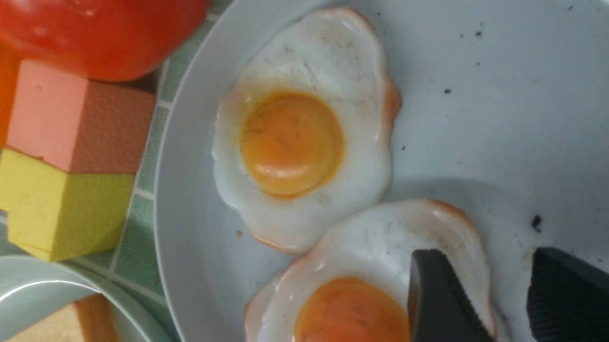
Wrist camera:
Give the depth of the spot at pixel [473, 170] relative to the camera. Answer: ~14.5 cm
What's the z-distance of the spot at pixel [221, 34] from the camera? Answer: ~16.2 cm
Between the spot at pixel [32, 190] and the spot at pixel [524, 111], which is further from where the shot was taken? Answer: The spot at pixel [32, 190]
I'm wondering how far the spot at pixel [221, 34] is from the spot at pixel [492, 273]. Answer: ~12.8 cm
